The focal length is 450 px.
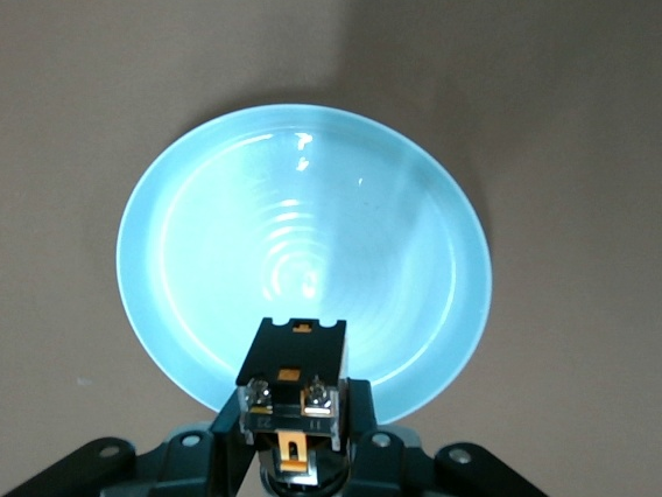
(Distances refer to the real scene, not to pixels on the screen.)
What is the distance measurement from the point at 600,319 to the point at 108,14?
0.283 metres

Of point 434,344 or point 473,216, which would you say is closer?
point 473,216

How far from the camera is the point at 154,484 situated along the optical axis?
0.097 meters

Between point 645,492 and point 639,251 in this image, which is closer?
point 639,251

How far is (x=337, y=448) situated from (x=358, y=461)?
19 millimetres

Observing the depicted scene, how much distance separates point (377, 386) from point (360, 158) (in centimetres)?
13.2

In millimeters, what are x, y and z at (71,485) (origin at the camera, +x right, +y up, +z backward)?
(-56, -52, -97)

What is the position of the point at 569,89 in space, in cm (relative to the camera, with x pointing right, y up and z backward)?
(10.4, 6.9, -19.5)

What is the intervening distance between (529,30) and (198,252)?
0.182m

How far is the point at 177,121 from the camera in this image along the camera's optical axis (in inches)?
8.40

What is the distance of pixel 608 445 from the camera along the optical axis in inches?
10.86

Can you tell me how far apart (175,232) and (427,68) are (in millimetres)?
142

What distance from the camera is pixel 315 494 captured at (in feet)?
0.436

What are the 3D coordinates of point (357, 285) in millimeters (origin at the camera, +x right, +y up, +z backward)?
(13, -19, -233)

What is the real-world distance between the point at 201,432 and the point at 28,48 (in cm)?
19.4

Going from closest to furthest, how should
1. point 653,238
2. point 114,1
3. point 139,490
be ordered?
point 139,490 < point 114,1 < point 653,238

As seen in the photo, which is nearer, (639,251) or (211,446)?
(211,446)

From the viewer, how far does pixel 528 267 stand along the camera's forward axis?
0.231 meters

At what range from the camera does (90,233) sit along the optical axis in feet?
0.791

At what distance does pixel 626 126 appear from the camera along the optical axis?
0.200m

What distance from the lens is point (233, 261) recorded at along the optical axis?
9.13 inches

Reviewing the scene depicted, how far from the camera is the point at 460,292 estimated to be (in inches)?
8.88

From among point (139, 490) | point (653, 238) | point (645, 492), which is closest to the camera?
point (139, 490)
